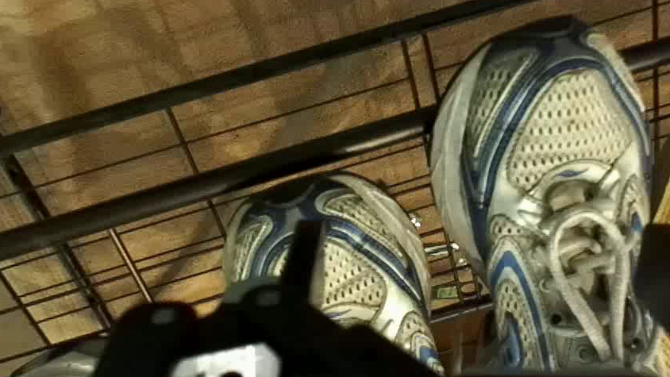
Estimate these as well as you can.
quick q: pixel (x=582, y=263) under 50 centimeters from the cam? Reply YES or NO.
YES
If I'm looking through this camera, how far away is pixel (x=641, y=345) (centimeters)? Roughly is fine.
Pixel (x=641, y=345) sits about 25 centimeters away.
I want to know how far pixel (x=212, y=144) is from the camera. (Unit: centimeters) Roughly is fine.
Its depth is about 65 centimeters.
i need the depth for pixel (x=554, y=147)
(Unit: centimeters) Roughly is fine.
Somewhere near 24 centimeters.
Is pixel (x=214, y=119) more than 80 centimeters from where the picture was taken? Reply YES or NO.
NO
